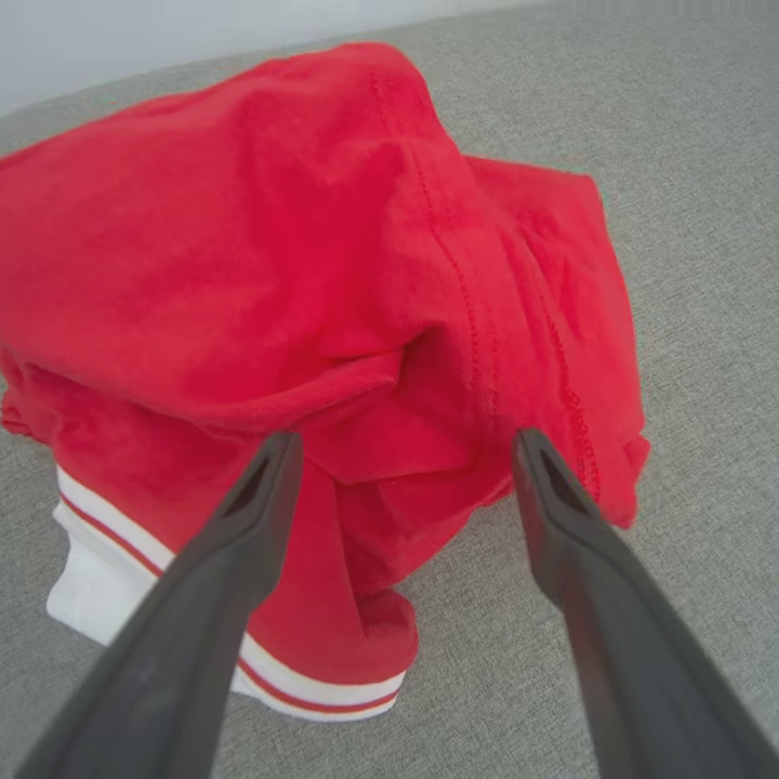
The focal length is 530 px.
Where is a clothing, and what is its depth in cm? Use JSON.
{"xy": [275, 249], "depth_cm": 12.3}
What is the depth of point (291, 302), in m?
0.12
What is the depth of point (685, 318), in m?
0.26
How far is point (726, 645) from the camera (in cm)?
19.8
